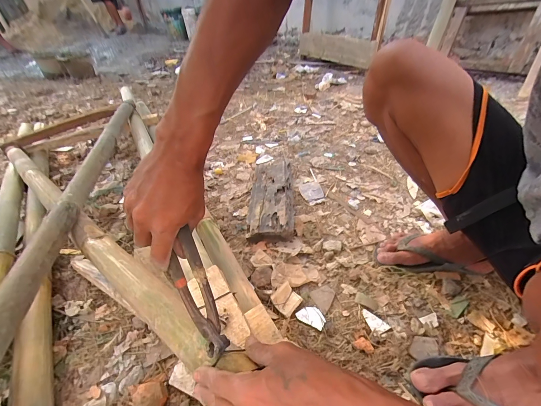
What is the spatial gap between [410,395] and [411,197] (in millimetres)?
582

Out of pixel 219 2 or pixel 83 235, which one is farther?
pixel 83 235

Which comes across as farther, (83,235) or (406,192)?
(406,192)

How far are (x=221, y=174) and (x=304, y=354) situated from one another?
860 mm

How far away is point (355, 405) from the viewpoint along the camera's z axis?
0.730ft

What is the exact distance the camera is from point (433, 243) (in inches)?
23.11

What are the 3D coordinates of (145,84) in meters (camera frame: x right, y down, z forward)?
(-1.052, -1.000, 2.220)

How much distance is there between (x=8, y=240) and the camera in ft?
2.181

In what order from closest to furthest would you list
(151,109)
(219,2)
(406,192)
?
(219,2)
(406,192)
(151,109)

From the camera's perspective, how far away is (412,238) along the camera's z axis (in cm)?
63.7

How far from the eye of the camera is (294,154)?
45.21 inches

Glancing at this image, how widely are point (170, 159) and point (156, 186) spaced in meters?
0.036

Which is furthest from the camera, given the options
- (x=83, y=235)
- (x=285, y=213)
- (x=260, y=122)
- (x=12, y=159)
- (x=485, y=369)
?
(x=260, y=122)

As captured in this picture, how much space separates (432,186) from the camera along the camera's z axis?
0.512 metres

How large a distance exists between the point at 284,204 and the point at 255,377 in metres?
0.526

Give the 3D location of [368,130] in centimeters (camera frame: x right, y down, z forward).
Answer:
(46.2, -34.3, 124.5)

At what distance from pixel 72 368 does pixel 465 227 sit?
76.2 centimetres

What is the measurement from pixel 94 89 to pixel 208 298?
253.0cm

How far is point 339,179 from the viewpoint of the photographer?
95.4 cm

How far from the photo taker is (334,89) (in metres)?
1.799

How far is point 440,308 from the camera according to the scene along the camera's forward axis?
0.541 metres

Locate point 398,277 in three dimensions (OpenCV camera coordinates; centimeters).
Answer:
(29.2, 17.1, 60.3)
